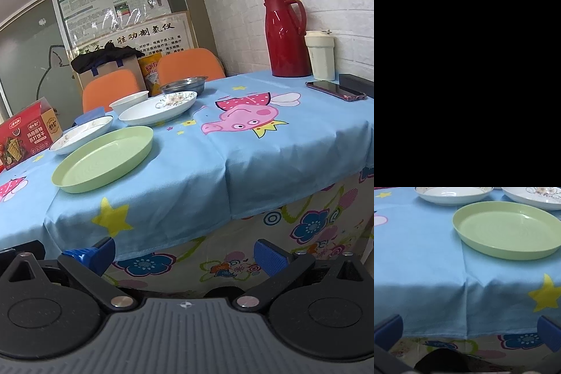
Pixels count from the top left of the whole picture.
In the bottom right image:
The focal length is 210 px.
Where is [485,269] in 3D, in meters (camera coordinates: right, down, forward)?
(0.021, -0.013, 0.241)

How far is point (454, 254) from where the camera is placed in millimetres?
263

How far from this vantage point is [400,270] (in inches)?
9.34

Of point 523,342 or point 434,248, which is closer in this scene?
point 434,248

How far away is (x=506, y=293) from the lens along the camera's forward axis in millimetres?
231

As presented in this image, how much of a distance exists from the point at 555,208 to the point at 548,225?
0.076 metres

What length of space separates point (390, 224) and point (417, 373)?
0.320 meters

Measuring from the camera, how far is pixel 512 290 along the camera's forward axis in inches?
9.04

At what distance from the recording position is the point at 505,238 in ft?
0.987

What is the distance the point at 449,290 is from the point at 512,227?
17.2 cm

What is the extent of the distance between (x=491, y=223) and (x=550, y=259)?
125 millimetres

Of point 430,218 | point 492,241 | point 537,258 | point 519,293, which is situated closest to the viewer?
point 519,293

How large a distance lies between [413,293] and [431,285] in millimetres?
22

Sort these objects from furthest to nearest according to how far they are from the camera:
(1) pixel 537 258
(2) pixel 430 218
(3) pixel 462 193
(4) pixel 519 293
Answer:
1. (3) pixel 462 193
2. (2) pixel 430 218
3. (1) pixel 537 258
4. (4) pixel 519 293

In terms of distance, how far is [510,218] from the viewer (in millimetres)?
357

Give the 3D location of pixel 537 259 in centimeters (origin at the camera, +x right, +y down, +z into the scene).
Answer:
(9.1, -2.7, 25.8)

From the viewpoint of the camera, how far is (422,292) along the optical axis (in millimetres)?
224

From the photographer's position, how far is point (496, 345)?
12.88 inches

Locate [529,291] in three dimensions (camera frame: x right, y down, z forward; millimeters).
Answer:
(71, 13, 231)

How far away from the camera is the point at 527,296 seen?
0.768 ft

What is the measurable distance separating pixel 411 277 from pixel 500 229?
0.169 m

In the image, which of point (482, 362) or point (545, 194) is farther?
point (545, 194)

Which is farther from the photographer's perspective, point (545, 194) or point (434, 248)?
point (545, 194)
